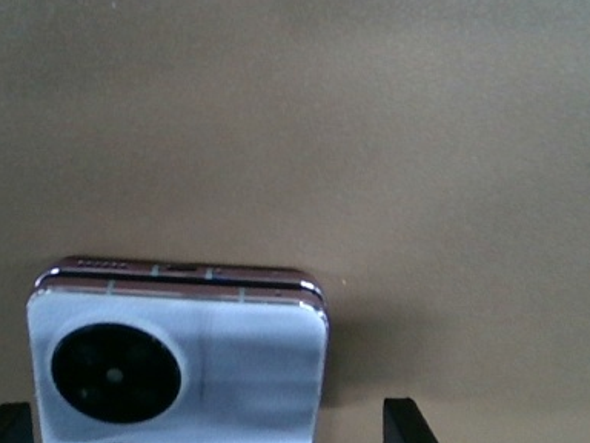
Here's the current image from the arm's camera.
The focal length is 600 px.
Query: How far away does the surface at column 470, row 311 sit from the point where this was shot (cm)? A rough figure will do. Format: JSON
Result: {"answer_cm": 16}
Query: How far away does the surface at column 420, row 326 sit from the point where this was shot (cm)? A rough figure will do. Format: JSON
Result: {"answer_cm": 16}
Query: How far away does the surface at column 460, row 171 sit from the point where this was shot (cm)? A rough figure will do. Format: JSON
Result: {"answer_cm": 14}
